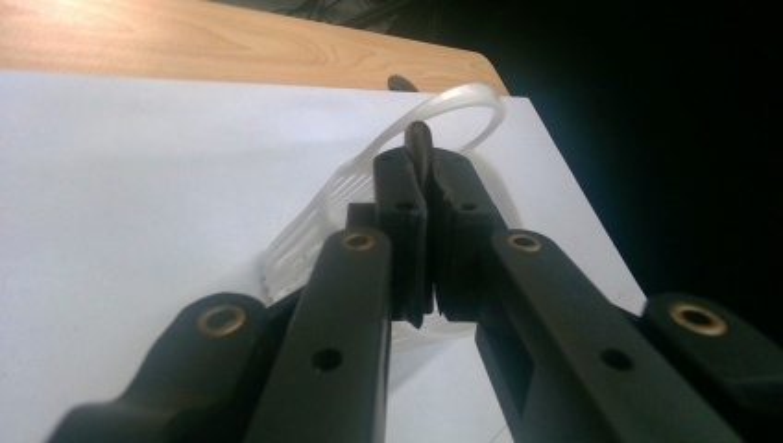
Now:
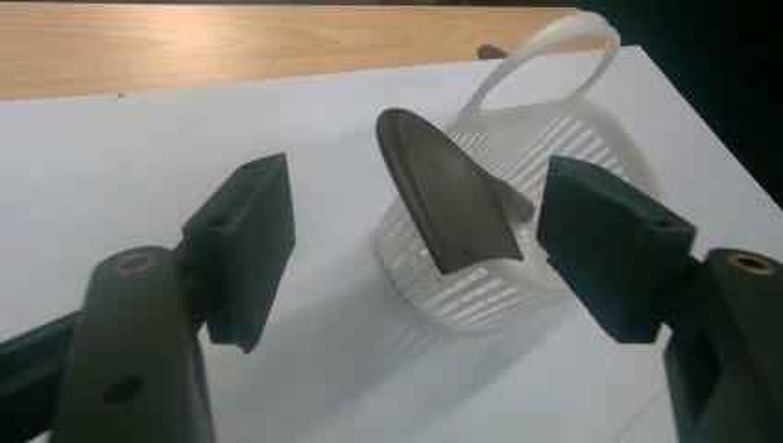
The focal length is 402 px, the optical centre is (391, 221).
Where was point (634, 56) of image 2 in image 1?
[522, 108]
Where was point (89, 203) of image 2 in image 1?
out of view
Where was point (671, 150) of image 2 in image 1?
[544, 196]
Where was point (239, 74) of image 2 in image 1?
[125, 66]
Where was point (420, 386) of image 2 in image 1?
hidden
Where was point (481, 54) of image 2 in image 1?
[390, 84]
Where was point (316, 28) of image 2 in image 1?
[223, 30]
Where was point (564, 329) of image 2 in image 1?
[438, 359]
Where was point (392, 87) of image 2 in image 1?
[298, 106]
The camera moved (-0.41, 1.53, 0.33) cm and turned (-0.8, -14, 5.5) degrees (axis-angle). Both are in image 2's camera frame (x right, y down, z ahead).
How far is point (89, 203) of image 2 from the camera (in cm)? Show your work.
Same point in image 1: out of view, so can't triangulate
Depth ≈ 19.2 cm
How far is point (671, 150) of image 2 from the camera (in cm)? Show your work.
Same point in image 1: (544, 196)
Lens distortion: small
With the camera's turn undone = (544, 196) rotated by (0.8, 14, -5.5) degrees = (667, 165)
Disparity in y = 165 − 150 = 15 px
Pixels from centre = 165 − 221 = -56 px
Depth = (focal length × move down − pixels from centre × move ahead) / disparity = (402 × 1.53 − (-56) × 0.33) / 15 = (615.06 − (-18.48)) / 15 = 633.54 / 15 = 42.2 cm
